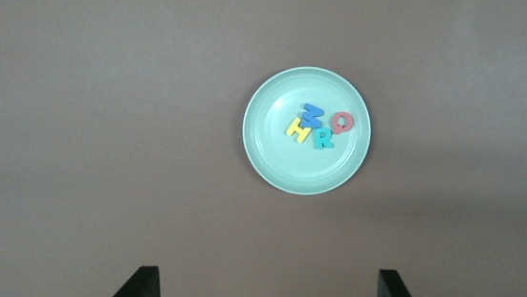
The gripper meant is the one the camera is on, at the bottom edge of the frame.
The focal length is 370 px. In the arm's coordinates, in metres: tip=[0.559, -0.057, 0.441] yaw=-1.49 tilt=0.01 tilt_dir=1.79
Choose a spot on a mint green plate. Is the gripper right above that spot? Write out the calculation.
Mint green plate: at (301, 168)
Going straight down, the gripper lands at: (288, 161)
Error right in the picture ≈ 0.021 m
Error up in the picture ≈ -0.011 m
Picture right, in the arm's axes = (cos(yaw), sin(yaw)) = (cos(-1.49), sin(-1.49)) = (0.081, -0.997)
Picture up, in the arm's axes = (-sin(yaw), cos(yaw)) = (0.997, 0.081)
Move = error right × picture right + error up × picture up = 0.021 × (0.081, -0.997) + (-0.011) × (0.997, 0.081) = (-0.009, -0.022) m
New position = tip + move = (0.559, -0.057) + (-0.009, -0.022) = (0.550, -0.079) m
Distance to move = √((-0.009)² + (-0.022)²) = 0.024 m
Lined up (within 0.02 m)? 0.024 ≥ 0.02, so no
